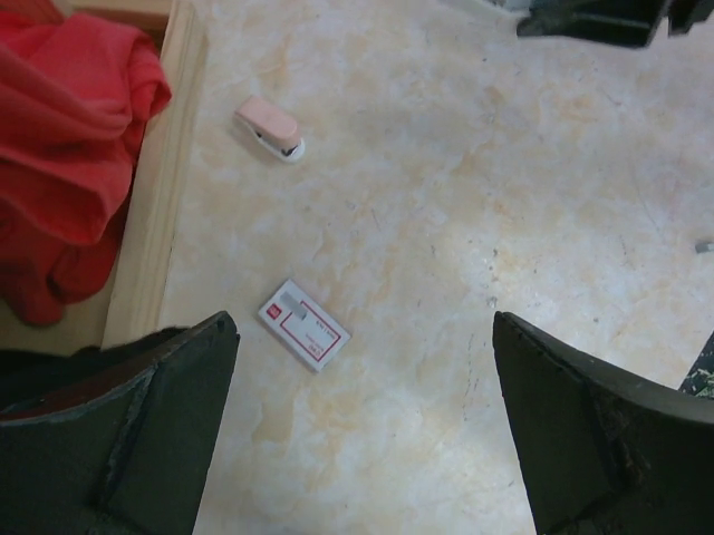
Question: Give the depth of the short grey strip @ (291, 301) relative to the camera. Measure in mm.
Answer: 346 mm

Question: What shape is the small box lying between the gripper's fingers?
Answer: A flat rectangle

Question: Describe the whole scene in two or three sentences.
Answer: A pale, marbled surface holds a small pink and white stapler and a little red-and-white box with a short grey strip on top. Red cloth lies in a wooden tray at the upper left. Dark gripper fingers reach in from the bottom corners, and another dark object is partly visible at the upper right.

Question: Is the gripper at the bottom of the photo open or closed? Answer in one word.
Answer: Open

